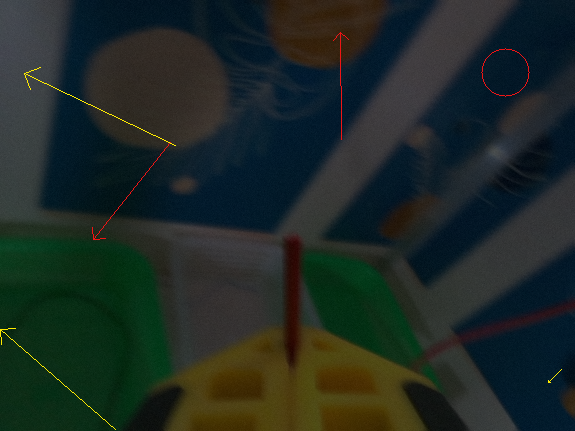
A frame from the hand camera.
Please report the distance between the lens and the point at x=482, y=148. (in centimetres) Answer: approximately 77.7 centimetres
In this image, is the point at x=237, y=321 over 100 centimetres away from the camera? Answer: nope
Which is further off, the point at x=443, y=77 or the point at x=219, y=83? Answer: the point at x=443, y=77
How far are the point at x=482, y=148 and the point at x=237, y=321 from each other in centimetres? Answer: approximately 64.5 centimetres
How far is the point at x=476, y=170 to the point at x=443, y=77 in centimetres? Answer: approximately 30.7 centimetres
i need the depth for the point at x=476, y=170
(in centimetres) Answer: approximately 80.6 centimetres
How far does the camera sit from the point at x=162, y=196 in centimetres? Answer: approximately 57.1 centimetres
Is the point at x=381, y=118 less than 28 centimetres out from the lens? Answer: nope
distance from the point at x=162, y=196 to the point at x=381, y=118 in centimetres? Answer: approximately 39.1 centimetres
